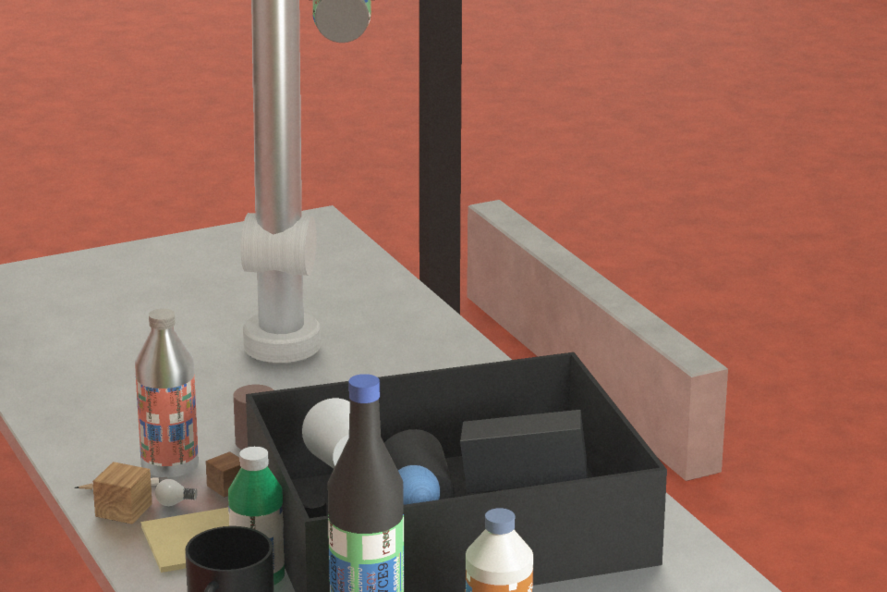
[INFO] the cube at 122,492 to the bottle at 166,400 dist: 0.4 feet.
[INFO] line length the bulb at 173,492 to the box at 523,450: 1.3 feet.
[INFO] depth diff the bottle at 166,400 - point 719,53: -11.4 feet.
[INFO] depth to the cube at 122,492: 8.1 feet.
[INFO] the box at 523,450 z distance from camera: 7.9 feet.
